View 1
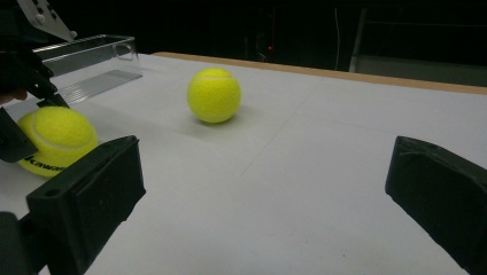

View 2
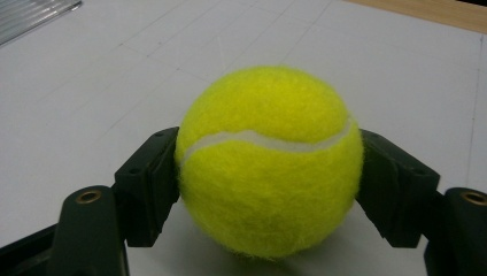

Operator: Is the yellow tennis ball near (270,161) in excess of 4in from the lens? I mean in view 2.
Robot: No
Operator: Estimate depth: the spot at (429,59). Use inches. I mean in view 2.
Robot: 7.0in
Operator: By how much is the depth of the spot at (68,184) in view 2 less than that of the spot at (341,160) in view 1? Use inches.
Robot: 4.6in
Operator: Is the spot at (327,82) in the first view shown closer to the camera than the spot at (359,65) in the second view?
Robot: No
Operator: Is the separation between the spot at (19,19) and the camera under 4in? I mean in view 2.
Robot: No
